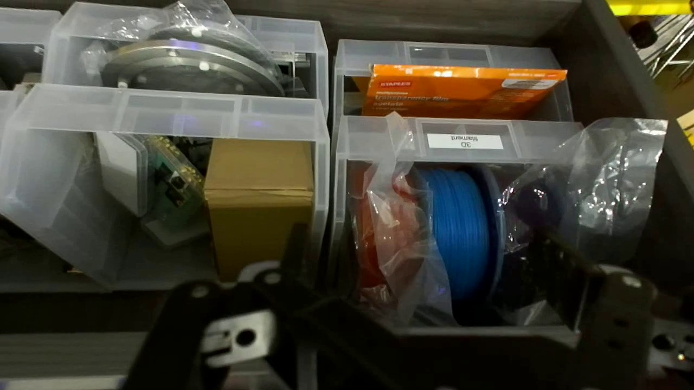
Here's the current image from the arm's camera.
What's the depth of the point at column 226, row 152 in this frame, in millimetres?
Roughly 386 millimetres.
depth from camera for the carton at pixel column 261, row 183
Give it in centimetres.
37 centimetres, roughly.
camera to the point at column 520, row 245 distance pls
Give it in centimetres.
About 40 centimetres from the camera.
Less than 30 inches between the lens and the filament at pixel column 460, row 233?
yes
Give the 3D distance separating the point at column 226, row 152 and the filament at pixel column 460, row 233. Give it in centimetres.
I'd say 25 centimetres.
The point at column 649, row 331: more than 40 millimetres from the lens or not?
yes
